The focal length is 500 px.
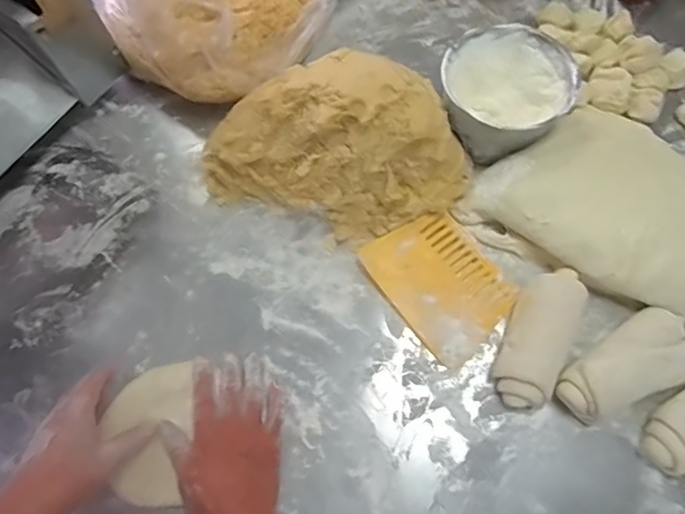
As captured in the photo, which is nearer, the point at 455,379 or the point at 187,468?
the point at 187,468

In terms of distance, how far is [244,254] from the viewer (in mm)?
602

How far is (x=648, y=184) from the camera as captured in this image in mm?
543

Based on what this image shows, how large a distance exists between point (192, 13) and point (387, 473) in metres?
0.613

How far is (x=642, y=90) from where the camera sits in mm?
655

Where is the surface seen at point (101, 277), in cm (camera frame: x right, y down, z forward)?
(-28.9, 2.4, 60.1)

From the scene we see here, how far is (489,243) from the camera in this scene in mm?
593

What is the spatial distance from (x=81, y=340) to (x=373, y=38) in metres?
0.563

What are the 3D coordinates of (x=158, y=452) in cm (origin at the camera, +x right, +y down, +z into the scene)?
(-18.9, 20.1, 51.6)

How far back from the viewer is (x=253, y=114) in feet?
1.925

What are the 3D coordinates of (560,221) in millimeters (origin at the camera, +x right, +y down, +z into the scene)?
(241, -39, 555)

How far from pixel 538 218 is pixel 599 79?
0.255 m

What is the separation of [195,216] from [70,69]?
0.247 m

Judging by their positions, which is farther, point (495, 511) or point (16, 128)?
point (16, 128)

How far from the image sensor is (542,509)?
48.5 cm

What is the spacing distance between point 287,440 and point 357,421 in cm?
7.4

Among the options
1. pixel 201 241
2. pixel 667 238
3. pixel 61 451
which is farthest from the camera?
pixel 201 241

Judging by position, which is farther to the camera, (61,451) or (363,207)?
(363,207)

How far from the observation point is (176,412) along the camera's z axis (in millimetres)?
514

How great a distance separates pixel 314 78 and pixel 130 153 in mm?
286

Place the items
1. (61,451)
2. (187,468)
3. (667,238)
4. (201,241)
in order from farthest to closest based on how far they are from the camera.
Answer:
(201,241) → (667,238) → (187,468) → (61,451)

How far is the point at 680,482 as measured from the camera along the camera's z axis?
1.603 ft

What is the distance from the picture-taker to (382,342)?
0.557m
